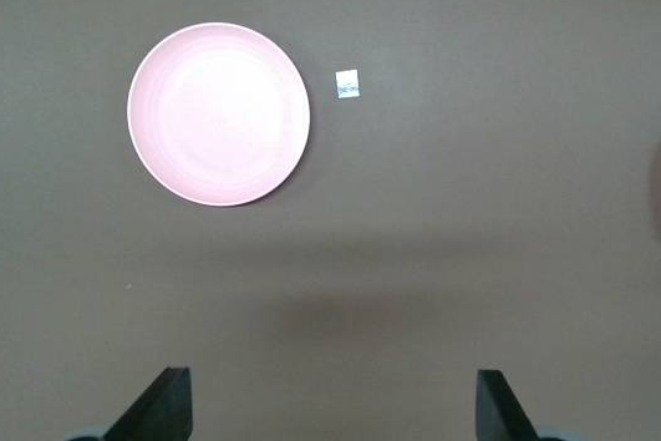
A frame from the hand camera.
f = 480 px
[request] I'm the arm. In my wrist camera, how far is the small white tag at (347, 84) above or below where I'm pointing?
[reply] Aligning the fingers with the small white tag at (347, 84), as seen in the wrist camera, takes a vertical move of 15.6 centimetres up.
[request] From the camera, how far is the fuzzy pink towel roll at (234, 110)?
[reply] I'd need a view that shows the fuzzy pink towel roll, and this one doesn't.
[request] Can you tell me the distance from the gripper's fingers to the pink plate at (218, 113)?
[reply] The straight-line distance between the gripper tips and the pink plate at (218, 113) is 43.8 centimetres.
